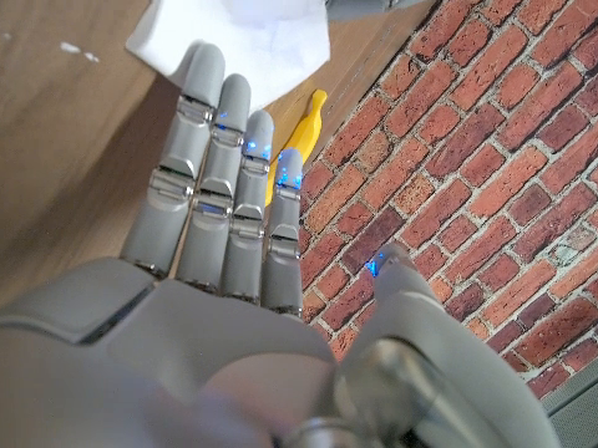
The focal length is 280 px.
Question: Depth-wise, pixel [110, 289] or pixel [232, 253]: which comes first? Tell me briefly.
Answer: The nearer to the camera, of pixel [110, 289] and pixel [232, 253], is pixel [110, 289].

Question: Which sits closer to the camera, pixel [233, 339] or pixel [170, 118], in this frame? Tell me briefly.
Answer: In the comparison between pixel [233, 339] and pixel [170, 118], the closer to the camera is pixel [233, 339].

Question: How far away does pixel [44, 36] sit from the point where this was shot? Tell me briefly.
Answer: The range from the camera to pixel [44, 36] is 7.0 centimeters.

